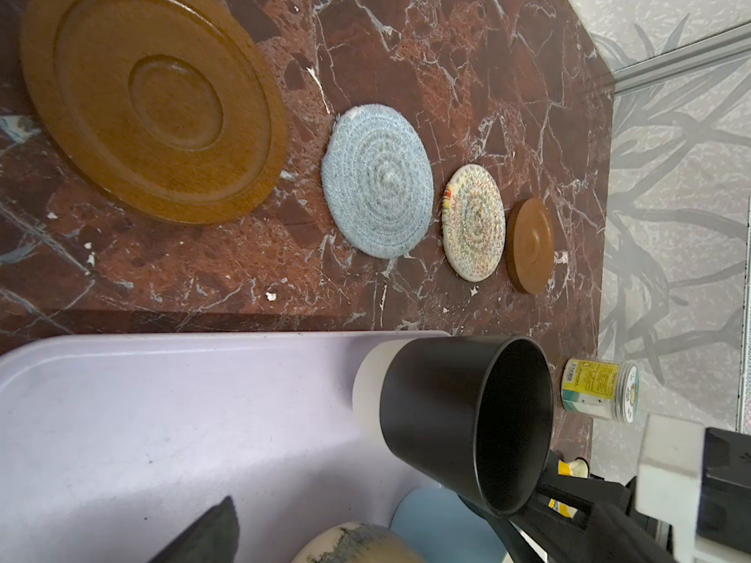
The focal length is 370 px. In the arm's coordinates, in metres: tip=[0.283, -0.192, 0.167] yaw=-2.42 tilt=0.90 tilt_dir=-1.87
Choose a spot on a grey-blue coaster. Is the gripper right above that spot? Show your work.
Grey-blue coaster: at (377, 184)
Where the gripper would land: (196, 407)
Offset right in the picture ≈ 0.123 m
Offset up in the picture ≈ 0.133 m
Picture right, in the arm's axes = (cos(yaw), sin(yaw)) = (cos(-2.42), sin(-2.42)) = (-0.751, -0.661)
Picture up, in the arm's axes = (-sin(yaw), cos(yaw)) = (0.661, -0.751)
Move = offset right × picture right + offset up × picture up = 0.123 × (-0.751, -0.661) + 0.133 × (0.661, -0.751) = (-0.004, -0.181) m
Target = tip + move = (0.283, -0.192) + (-0.004, -0.181) = (0.279, -0.373) m
Distance to move = √((-0.004)² + (-0.181)²) = 0.181 m
Lined up (within 0.02 m)? 0.181 ≥ 0.02, so no
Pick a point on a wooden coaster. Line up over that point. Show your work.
Wooden coaster: at (146, 74)
Where the gripper would land: (196, 407)
Offset right in the picture ≈ -0.020 m
Offset up in the picture ≈ 0.153 m
Picture right, in the arm's axes = (cos(yaw), sin(yaw)) = (cos(-2.42), sin(-2.42)) = (-0.751, -0.661)
Picture up, in the arm's axes = (-sin(yaw), cos(yaw)) = (0.661, -0.751)
Move = offset right × picture right + offset up × picture up = -0.020 × (-0.751, -0.661) + 0.153 × (0.661, -0.751) = (0.116, -0.102) m
Target = tip + move = (0.283, -0.192) + (0.116, -0.102) = (0.399, -0.294) m
Distance to move = √(0.116² + (-0.102)²) = 0.154 m
Lined up already (within 0.02 m)? 0.154 ≥ 0.02, so no
